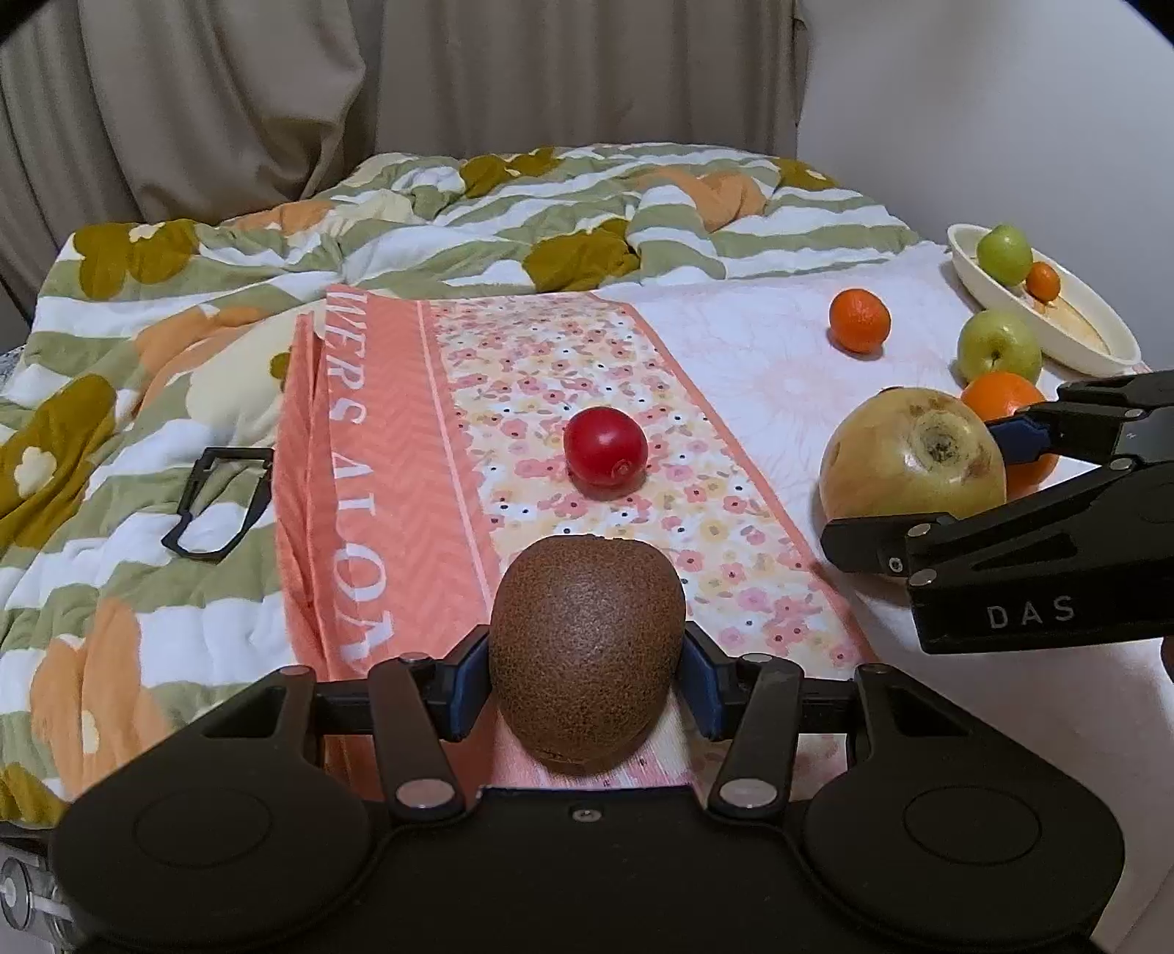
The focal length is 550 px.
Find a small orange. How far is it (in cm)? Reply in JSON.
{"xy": [858, 316], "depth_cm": 25.7}
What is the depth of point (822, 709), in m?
0.094
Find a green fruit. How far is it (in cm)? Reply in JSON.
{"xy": [1004, 253], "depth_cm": 31.6}
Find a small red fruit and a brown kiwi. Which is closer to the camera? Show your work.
Small red fruit: pixel (605, 445), depth ~ 19.9 cm
Brown kiwi: pixel (588, 614), depth ~ 12.7 cm
Depths: 12.7 < 19.9
Closer: brown kiwi
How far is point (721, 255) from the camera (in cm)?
75.1
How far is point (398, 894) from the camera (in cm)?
4.4
